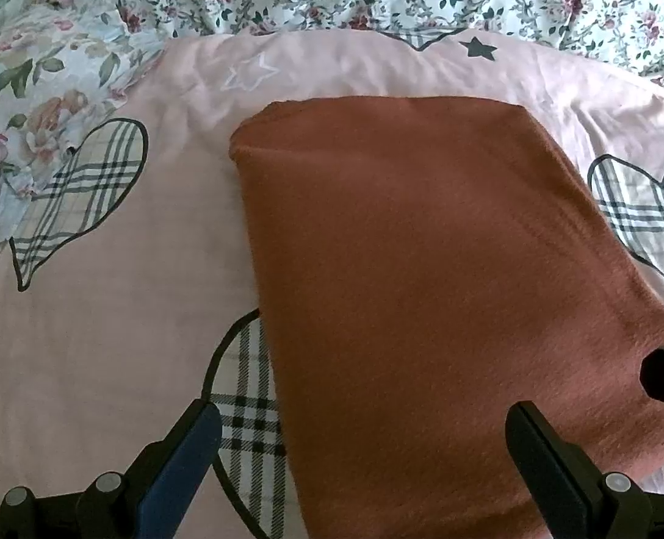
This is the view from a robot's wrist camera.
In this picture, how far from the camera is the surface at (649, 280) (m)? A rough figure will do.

That's 0.22 meters.

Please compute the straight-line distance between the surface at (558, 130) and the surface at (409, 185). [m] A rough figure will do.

My estimate is 0.20 meters.

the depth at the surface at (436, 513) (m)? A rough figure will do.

I'd estimate 0.13 meters.

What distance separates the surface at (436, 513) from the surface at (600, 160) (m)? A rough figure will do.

~0.34 meters

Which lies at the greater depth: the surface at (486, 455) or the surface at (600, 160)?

The surface at (600, 160), by depth.

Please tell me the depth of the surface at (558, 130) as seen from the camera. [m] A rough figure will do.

Approximately 0.29 meters.

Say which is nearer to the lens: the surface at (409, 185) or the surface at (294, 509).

I'd say the surface at (294, 509).

